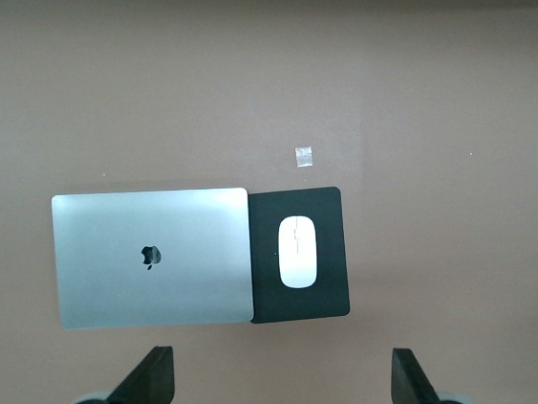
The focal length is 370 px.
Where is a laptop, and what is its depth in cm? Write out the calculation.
Pixel: (145, 258)
Opposite edges: (57, 262), (250, 254)
Size in the image = √((250 − 57)² + (262 − 254)²) = 193 px
Real size ≈ 30.0 cm
Distance = focal length × real size ÷ size in the image = 370 × 30.0 ÷ 193 = 57.5 cm
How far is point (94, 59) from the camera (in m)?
0.57
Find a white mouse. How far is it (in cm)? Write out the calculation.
Pixel: (296, 231)
Opposite edges: (297, 216), (297, 287)
Size in the image = 287 − 216 = 71 px
Real size ≈ 11.2 cm
Distance = focal length × real size ÷ size in the image = 370 × 11.2 ÷ 71 = 58.4 cm
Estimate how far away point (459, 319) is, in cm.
59.9
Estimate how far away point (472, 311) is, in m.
0.60
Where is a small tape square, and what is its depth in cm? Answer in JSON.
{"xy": [302, 152], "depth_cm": 58.1}
